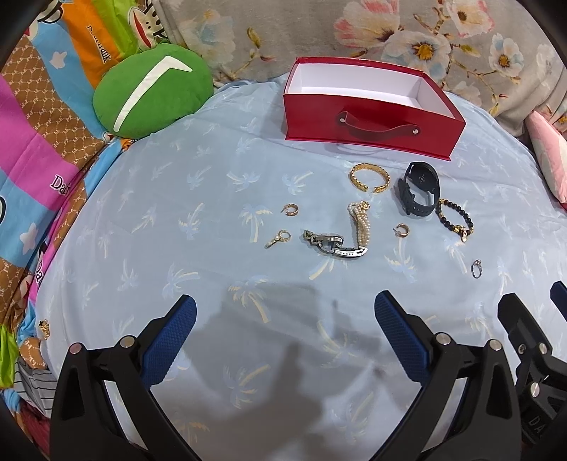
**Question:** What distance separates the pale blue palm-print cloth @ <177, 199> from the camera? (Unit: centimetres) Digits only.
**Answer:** 30.2

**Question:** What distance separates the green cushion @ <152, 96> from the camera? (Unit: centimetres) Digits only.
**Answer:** 41.6

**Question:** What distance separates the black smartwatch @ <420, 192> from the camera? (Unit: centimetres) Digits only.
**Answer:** 27.4

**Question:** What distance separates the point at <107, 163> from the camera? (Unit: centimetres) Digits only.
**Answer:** 39.2

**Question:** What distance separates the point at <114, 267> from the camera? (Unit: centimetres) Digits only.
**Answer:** 23.9

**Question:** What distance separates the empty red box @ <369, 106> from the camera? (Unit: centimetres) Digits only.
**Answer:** 28.1

